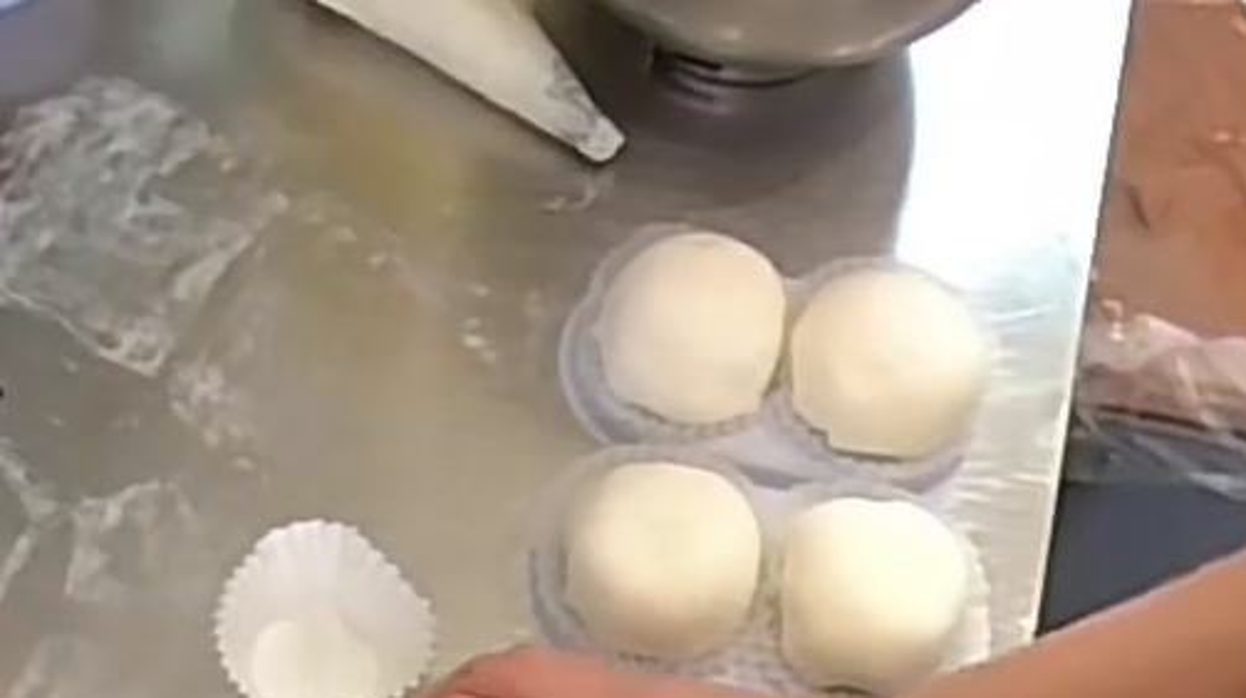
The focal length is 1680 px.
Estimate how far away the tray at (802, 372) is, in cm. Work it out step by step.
Endpoints: (565, 329), (983, 403)
True size ≈ 14.7 cm
Size in the image = √((983 - 565)² + (403 - 329)²) = 424 px
Depth = focal length · true size / size in the image = 1680 · 14.7 / 424 = 58.2 cm
